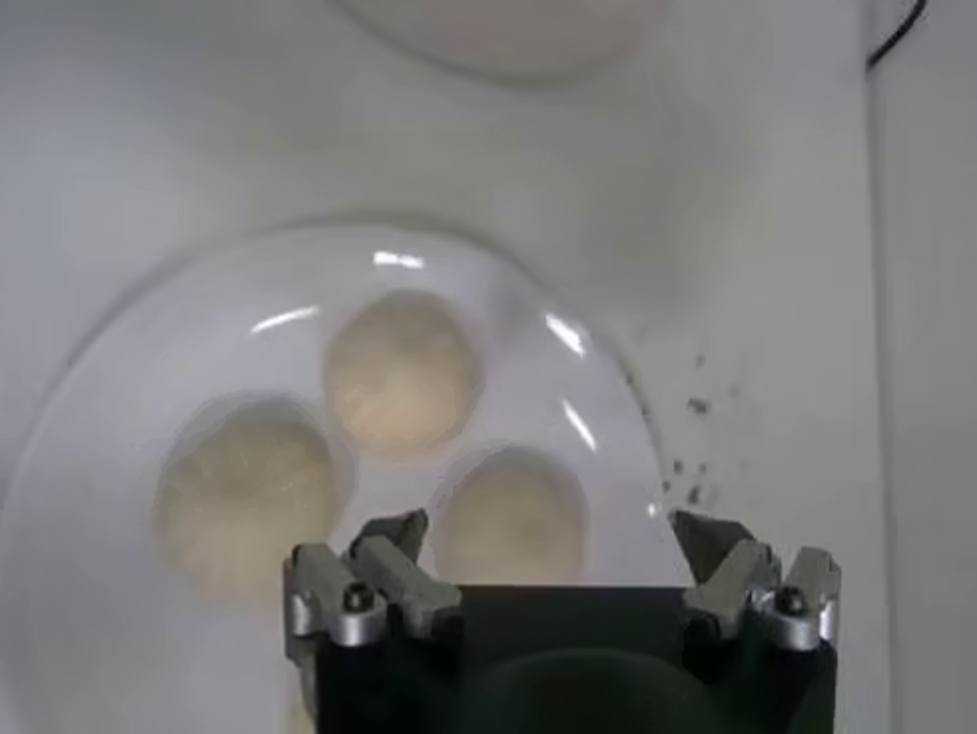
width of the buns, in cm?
7.9 centimetres
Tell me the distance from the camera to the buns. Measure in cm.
34.4 centimetres
